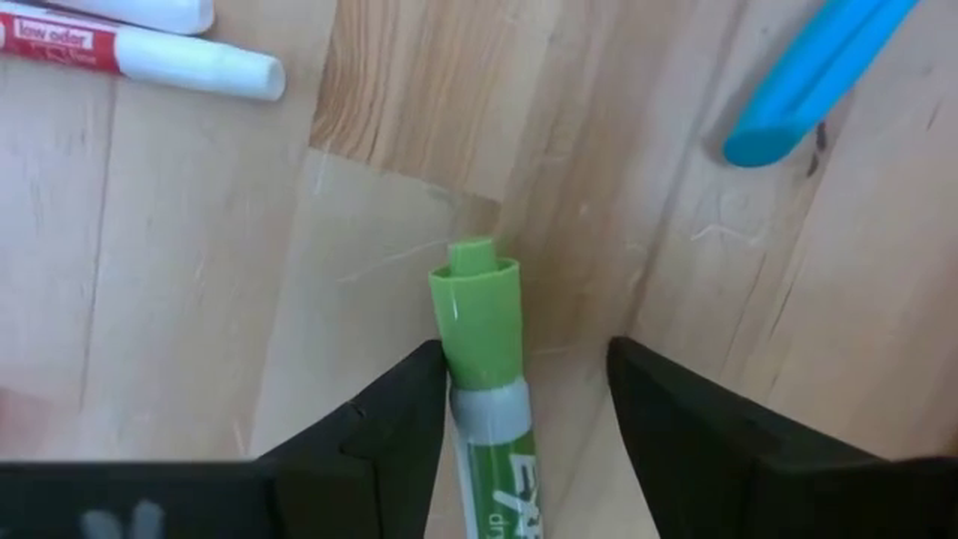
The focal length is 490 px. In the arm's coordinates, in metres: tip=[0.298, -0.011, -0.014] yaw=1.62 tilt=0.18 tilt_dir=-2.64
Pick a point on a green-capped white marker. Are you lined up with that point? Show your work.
Green-capped white marker: at (490, 393)
Where the gripper would land: (527, 354)
Gap right in the image ~ -0.007 m
Gap up in the image ~ -0.004 m
Image right, in the arm's axes = (cos(yaw), sin(yaw)) = (cos(1.62), sin(1.62)) = (-0.049, 0.999)
Image up, in the arm's axes = (-sin(yaw), cos(yaw)) = (-0.999, -0.049)
Move = gap right * image right + gap up * image up = -0.007 * (-0.049, 0.999) + (-0.004) * (-0.999, -0.049) = (0.004, -0.007) m
New position = tip + move = (0.298, -0.011) + (0.004, -0.007) = (0.302, -0.018) m
Length of the move = sqrt(0.004**2 + (-0.007)**2) = 0.008 m
Lined up (within 0.02 m)? 0.008 < 0.02, so yes
